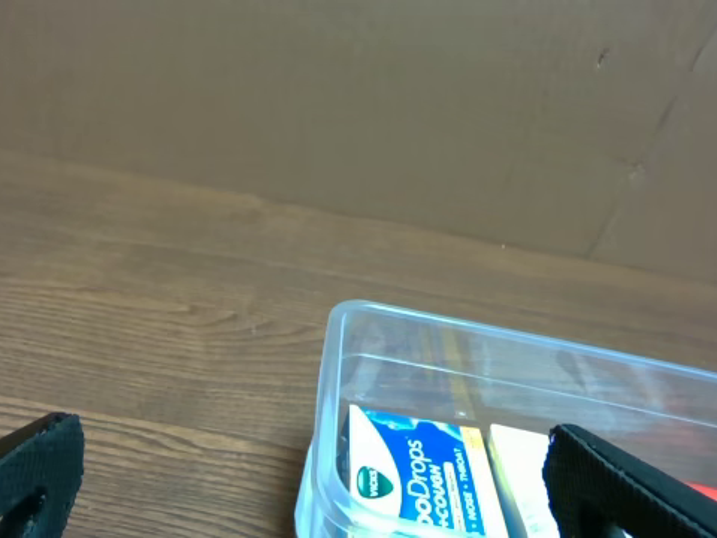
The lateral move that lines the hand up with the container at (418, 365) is 6 cm right.
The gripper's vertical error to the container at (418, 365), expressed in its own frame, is 10 cm down.
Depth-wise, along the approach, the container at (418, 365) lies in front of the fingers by 16 cm.
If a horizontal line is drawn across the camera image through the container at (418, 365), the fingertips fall below it.
